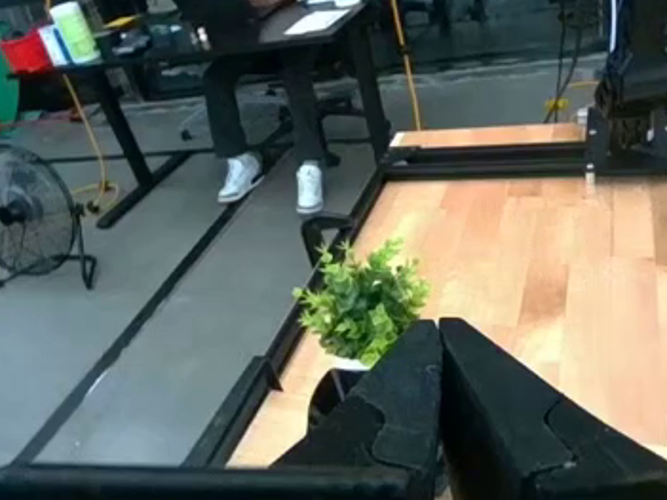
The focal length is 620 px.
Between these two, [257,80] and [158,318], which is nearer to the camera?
[158,318]

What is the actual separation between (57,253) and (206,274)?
2.134 ft

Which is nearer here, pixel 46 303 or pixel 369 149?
pixel 46 303

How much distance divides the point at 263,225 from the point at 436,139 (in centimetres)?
151.4

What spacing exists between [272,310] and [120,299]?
0.62 metres

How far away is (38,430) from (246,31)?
1437mm

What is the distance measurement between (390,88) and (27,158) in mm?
1862

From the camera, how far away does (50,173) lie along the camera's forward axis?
245.0 centimetres

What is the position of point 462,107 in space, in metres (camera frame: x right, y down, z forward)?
(0.644, -0.706, 2.997)

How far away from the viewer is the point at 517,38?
3.39 metres

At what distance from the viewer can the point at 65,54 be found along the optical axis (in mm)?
2343

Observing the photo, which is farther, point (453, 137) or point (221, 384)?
point (221, 384)

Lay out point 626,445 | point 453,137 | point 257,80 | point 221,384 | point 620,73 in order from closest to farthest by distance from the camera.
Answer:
1. point 626,445
2. point 620,73
3. point 453,137
4. point 221,384
5. point 257,80

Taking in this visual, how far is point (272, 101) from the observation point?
3.45 metres

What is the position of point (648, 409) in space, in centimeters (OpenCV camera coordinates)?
(27.4, 13.9, 51.4)

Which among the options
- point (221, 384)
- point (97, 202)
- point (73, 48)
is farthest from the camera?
point (97, 202)

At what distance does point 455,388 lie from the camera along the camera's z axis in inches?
3.30

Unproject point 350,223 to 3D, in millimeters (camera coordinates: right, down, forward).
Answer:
(25, -37, 847)

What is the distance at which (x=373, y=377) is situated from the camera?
0.08 meters

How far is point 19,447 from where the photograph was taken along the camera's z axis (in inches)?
68.77

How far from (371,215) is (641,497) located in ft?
2.81

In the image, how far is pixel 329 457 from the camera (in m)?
0.06

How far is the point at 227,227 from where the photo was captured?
8.318ft
